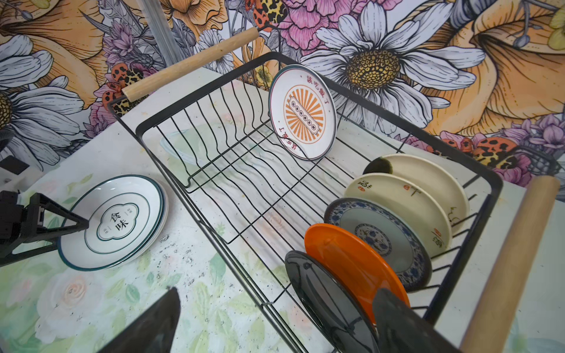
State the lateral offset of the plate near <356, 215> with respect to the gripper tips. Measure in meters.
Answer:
About 0.119 meters to the right, I think.
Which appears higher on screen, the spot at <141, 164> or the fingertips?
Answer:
The spot at <141, 164> is higher in the picture.
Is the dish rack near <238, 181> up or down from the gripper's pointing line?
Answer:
Go down.
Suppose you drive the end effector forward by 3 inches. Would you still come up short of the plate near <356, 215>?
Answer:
yes
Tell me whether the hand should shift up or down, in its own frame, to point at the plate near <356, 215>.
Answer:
Move the gripper down.
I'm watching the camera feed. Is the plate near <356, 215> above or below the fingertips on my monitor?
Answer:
The plate near <356, 215> appears above the fingertips in the picture.
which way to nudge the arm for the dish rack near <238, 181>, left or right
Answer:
Left for the dish rack near <238, 181>.
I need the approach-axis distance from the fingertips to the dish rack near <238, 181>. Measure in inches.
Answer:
About 13.3 inches, forward only.
